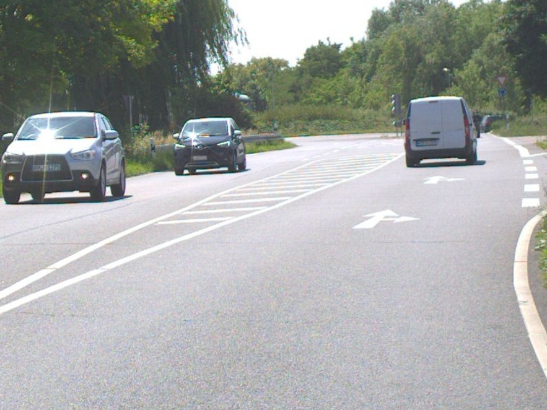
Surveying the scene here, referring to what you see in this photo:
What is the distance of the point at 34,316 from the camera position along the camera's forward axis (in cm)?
1487

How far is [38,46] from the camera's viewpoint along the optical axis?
236 ft

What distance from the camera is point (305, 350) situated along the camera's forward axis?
1303 centimetres

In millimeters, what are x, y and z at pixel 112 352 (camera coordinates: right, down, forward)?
(-972, 882, 12796)

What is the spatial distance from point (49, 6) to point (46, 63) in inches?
72.9

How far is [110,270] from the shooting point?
18868 millimetres

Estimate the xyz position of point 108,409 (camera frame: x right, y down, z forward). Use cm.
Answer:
(-81, 100, 1051)

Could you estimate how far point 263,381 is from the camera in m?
11.6

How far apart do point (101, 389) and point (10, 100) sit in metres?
58.1

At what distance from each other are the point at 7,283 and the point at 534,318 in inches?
191

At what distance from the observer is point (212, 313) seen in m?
15.1

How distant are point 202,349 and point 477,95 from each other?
1639 inches

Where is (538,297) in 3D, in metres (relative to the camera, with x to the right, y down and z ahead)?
(2.02, 0.70, 16.44)

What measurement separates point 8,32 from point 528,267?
49203 mm

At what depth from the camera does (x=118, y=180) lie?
37.2 m

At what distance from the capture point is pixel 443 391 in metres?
11.3

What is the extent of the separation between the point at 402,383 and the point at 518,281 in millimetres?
6370

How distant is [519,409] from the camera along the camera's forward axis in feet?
35.0
